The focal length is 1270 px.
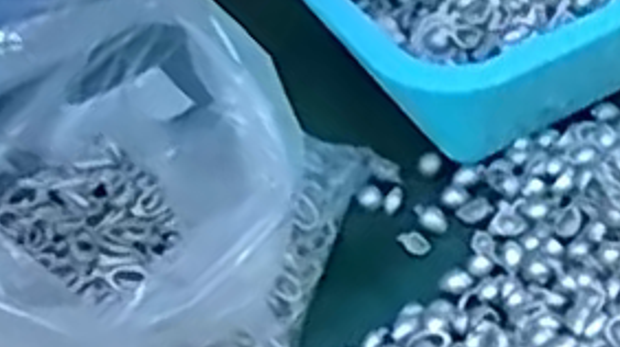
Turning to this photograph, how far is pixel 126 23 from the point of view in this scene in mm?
482

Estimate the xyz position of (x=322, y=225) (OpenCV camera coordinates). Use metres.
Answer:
(0.005, 0.019, 0.471)

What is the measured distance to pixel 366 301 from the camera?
0.456 meters

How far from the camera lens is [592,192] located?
1.471 feet

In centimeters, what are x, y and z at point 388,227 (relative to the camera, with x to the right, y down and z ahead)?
(3.0, 2.0, 48.1)

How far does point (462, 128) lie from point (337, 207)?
57mm

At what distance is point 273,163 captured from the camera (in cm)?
39.0

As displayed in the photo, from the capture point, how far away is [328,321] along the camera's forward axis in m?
0.452

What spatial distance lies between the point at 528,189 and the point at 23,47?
19.2 cm

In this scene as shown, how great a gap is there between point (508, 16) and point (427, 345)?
6.67 inches

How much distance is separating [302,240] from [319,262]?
1.2 centimetres

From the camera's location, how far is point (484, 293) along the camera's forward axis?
44.0 centimetres

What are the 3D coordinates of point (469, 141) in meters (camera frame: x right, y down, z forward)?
(0.061, -0.012, 0.486)

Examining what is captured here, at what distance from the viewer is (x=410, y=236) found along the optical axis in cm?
46.0

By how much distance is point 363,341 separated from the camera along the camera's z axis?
0.439m

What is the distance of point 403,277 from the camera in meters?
0.459

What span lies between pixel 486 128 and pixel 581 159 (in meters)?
0.041
